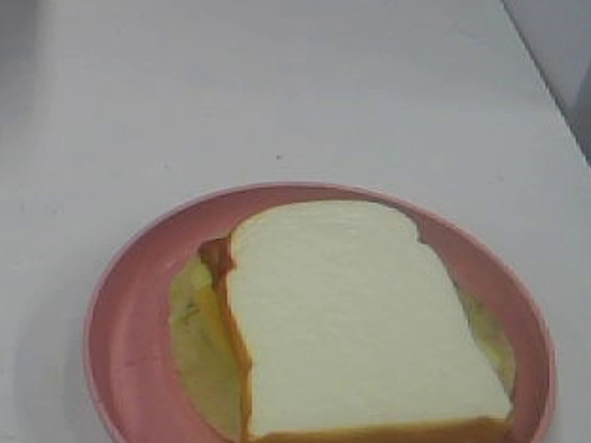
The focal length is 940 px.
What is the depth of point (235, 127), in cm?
57.6
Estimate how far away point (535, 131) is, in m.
0.574
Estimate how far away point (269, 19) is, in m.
0.652
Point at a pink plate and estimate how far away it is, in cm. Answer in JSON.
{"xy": [148, 415], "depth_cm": 43.0}
